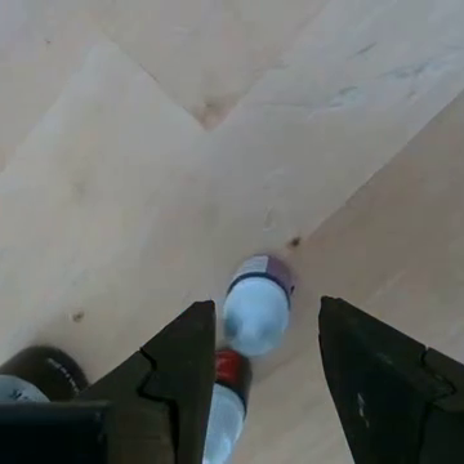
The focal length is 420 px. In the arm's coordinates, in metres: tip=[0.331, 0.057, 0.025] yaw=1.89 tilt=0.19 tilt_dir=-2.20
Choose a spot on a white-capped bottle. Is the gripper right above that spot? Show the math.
White-capped bottle: at (257, 302)
Spot straight below the gripper: (264, 305)
Gap right in the picture ≈ -0.002 m
Gap up in the picture ≈ 0.001 m
Picture right, in the arm's axes = (cos(yaw), sin(yaw)) = (cos(1.89), sin(1.89)) = (-0.314, 0.949)
Picture up, in the arm's axes = (-sin(yaw), cos(yaw)) = (-0.949, -0.314)
Move = gap right * picture right + gap up * picture up = -0.002 * (-0.314, 0.949) + 0.001 * (-0.949, -0.314) = (0.000, -0.002) m
New position = tip + move = (0.331, 0.057) + (0.000, -0.002) = (0.331, 0.055) m
Length of the move = sqrt(0.000^2 + (-0.002)^2) = 0.002 m
Lined up (within 0.02 m)? 0.002 < 0.02, so yes
